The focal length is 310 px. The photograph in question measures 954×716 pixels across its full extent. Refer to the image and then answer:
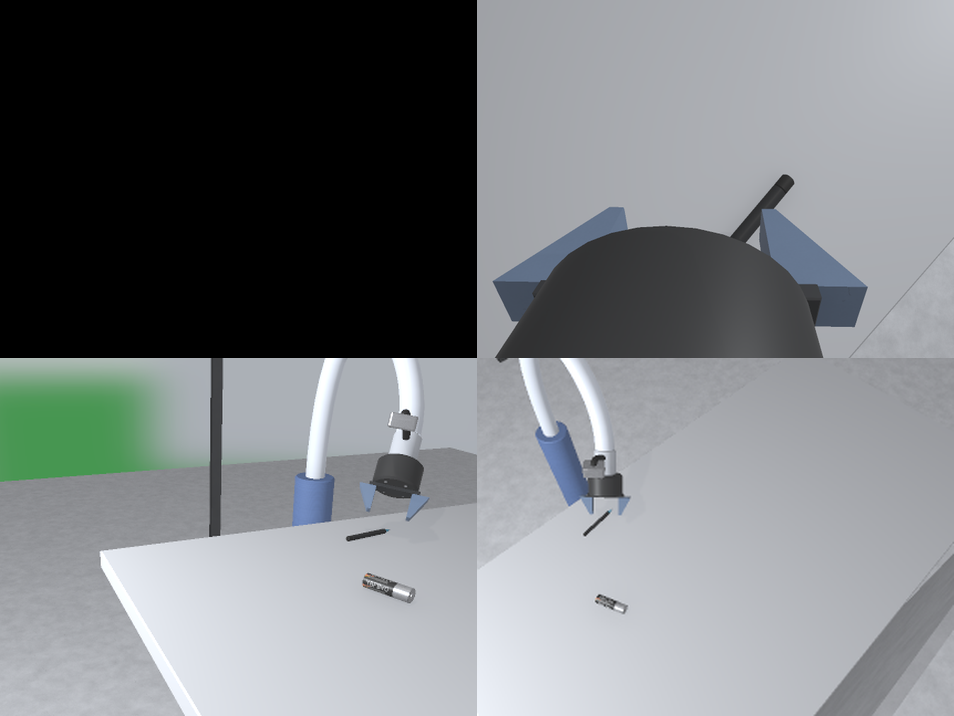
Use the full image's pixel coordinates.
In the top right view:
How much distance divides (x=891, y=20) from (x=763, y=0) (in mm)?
98

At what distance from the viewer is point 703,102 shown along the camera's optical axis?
200mm

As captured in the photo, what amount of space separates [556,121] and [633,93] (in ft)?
0.161

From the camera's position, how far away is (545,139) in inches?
7.30

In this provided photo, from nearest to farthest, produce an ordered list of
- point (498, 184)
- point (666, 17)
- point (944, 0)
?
1. point (498, 184)
2. point (666, 17)
3. point (944, 0)

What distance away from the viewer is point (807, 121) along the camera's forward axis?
205 millimetres

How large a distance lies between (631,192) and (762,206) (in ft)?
0.258

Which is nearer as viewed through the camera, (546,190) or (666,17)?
(546,190)

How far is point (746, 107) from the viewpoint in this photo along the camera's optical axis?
0.202m

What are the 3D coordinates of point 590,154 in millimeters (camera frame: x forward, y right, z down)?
(187, -75, -15)

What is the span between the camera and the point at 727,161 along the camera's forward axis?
0.638 feet

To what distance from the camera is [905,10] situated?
0.230m

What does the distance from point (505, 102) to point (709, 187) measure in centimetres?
13.3

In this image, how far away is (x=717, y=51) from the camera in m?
0.207

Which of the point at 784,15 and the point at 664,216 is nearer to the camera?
the point at 664,216

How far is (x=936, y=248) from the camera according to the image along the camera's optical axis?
0.198 m

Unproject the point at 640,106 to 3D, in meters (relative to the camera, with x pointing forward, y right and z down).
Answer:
(0.195, -0.048, -0.046)

